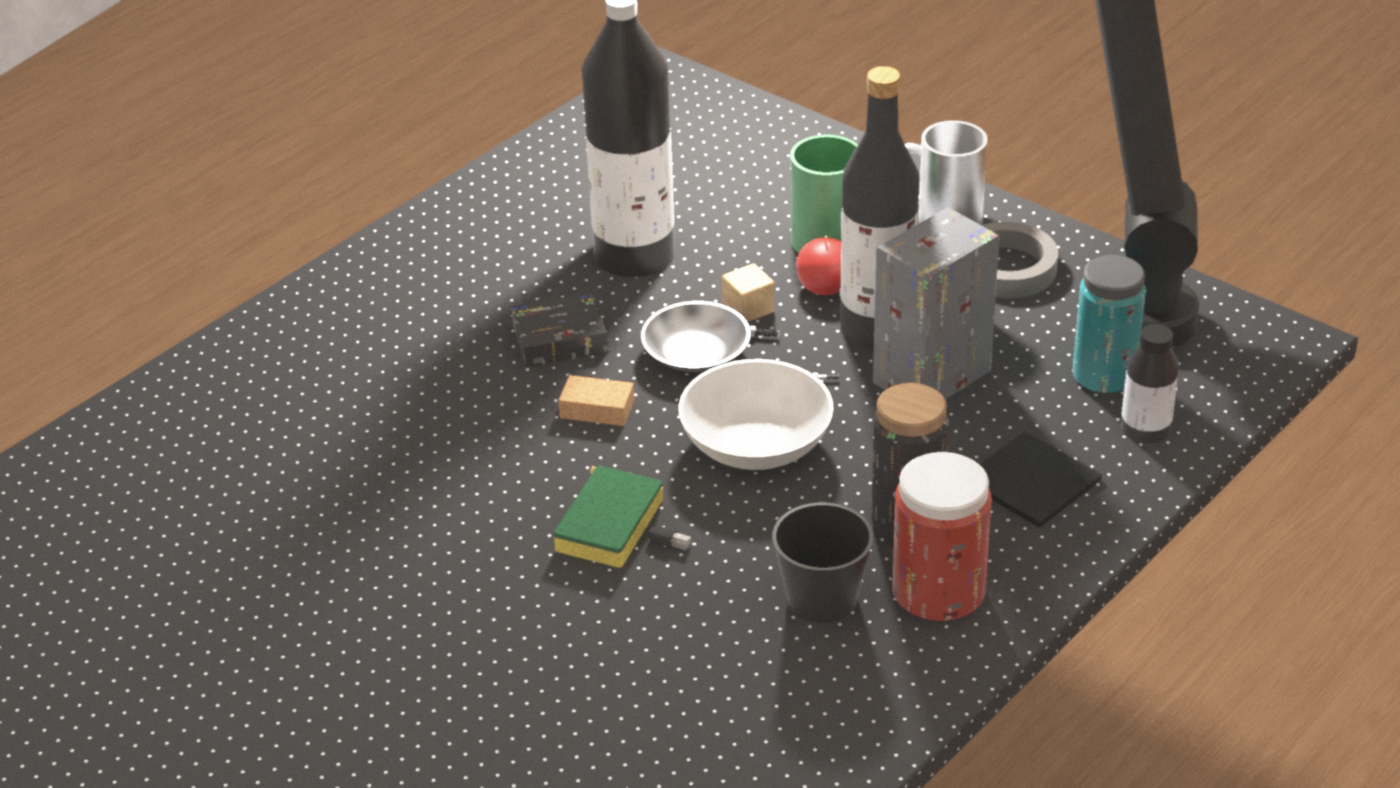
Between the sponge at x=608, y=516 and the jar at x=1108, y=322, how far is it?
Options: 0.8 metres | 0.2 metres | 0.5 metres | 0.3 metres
0.5 metres
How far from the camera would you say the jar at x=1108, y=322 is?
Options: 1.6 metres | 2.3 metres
2.3 metres
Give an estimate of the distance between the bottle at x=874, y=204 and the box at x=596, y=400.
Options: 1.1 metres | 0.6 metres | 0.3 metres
0.3 metres
